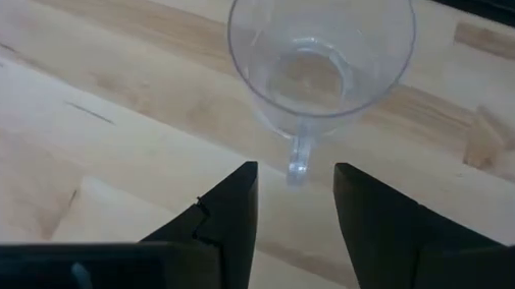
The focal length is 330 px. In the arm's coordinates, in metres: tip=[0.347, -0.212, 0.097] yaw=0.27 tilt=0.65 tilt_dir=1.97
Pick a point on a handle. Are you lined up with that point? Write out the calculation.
Handle: at (297, 161)
Going straight down, the gripper lands at: (299, 194)
Error right in the picture ≈ -0.001 m
Error up in the picture ≈ 0.019 m
Picture right, in the arm's axes = (cos(yaw), sin(yaw)) = (cos(0.27), sin(0.27)) = (0.964, 0.267)
Picture up, in the arm's axes = (-sin(yaw), cos(yaw)) = (-0.267, 0.964)
Move = error right × picture right + error up × picture up = -0.001 × (0.964, 0.267) + 0.019 × (-0.267, 0.964) = (-0.006, 0.018) m
New position = tip + move = (0.347, -0.212) + (-0.006, 0.018) = (0.341, -0.194) m
Length of the move = √((-0.006)² + 0.018²) = 0.019 m
Lined up (within 0.02 m)? 0.019 < 0.02, so yes
